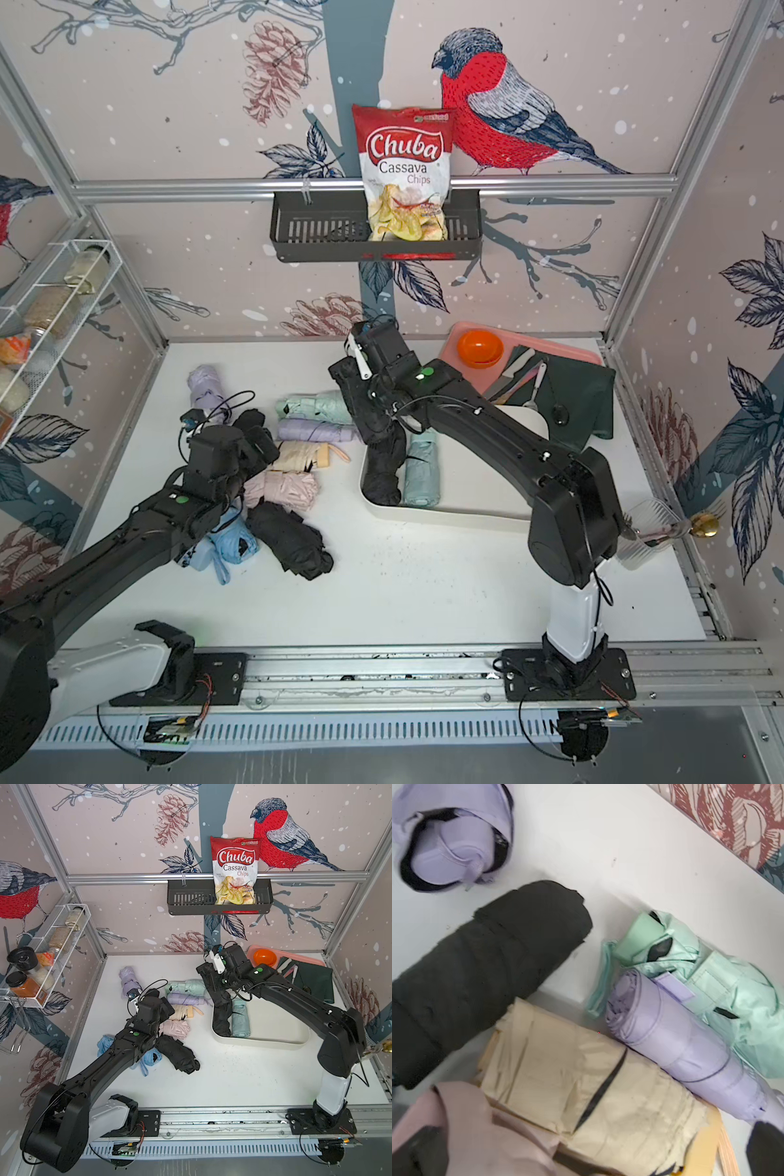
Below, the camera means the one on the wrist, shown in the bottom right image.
Please compare the point at column 666, row 1134 and the point at column 538, row 1136 and say which is nearer to the camera.
The point at column 538, row 1136.
What depth does the camera see the beige umbrella at column 592, row 1074 at?
About 19.5cm.
Depth-wise, which is further back, the point at column 434, row 1150 or the point at column 712, row 818?
The point at column 712, row 818.
Depth of the point at column 561, row 1054 from the viewer?
About 19.0cm.
What's the camera depth reading for the point at column 671, row 887?
About 34.9cm.
Need depth of the point at column 691, row 1073 from the camera.
About 21.9cm.
